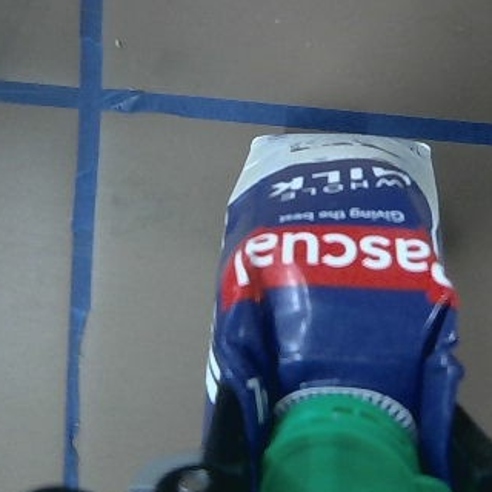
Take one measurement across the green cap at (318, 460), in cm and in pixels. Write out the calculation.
True size ≈ 2.8 cm
Endpoints: (263, 460), (417, 460)
Apparent size = 417 − 263 = 154 px
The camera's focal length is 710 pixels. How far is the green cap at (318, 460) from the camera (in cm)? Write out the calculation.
Depth = focal length × true size / apparent size = 710 × 2.8 / 154 = 12.9 cm
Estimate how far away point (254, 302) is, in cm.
15.0
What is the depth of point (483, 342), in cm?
33.7
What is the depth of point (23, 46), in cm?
31.8
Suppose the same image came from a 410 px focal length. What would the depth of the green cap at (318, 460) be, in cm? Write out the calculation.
Depth = focal length × true size / apparent size = 410 × 2.8 / 154 = 7.5 cm
